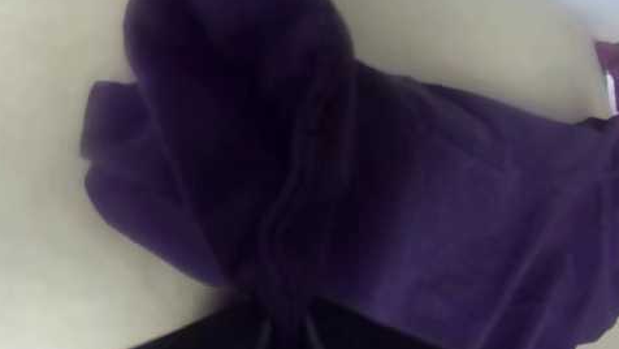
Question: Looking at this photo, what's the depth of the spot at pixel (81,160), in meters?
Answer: 0.11m.

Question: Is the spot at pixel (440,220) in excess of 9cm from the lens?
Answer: Yes.

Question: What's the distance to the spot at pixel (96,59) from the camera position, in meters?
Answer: 0.12m.

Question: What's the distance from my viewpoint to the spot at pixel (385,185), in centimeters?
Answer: 16cm.

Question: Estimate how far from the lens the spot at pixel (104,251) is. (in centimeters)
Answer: 11cm.

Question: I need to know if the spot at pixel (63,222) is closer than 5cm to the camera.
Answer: No.

